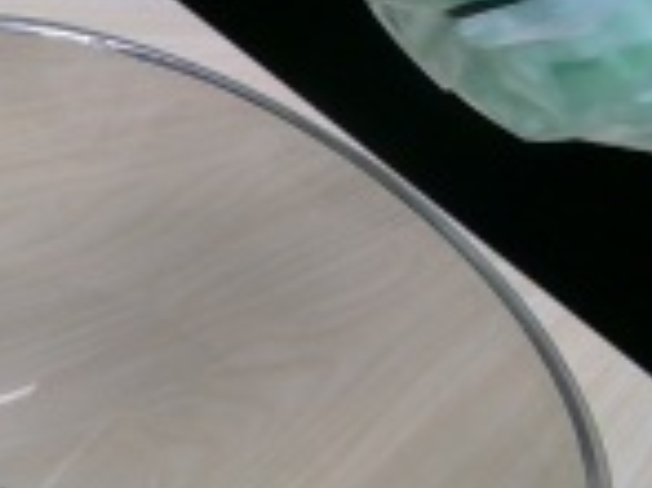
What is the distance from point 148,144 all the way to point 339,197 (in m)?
0.05

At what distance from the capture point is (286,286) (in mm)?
250

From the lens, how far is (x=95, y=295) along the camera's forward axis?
25.6 centimetres

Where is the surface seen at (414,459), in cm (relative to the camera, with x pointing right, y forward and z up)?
(1.9, 22.3, -4.8)

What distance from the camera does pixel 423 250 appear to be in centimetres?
23.5

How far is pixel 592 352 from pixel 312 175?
39.8 centimetres

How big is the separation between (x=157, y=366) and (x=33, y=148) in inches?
2.97

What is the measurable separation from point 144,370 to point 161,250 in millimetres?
39

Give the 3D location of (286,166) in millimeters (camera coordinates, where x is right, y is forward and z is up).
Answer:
(-11, 245, 20)

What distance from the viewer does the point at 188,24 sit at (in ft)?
2.27

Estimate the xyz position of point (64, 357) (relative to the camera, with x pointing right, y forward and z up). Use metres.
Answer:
(-0.074, 0.268, -0.032)

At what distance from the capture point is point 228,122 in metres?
0.24

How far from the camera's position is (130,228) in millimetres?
248

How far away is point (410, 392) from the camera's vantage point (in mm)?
229

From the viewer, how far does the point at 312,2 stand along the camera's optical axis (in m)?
1.28

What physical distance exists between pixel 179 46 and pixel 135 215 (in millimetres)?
434

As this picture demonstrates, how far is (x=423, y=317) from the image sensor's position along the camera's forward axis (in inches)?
9.14
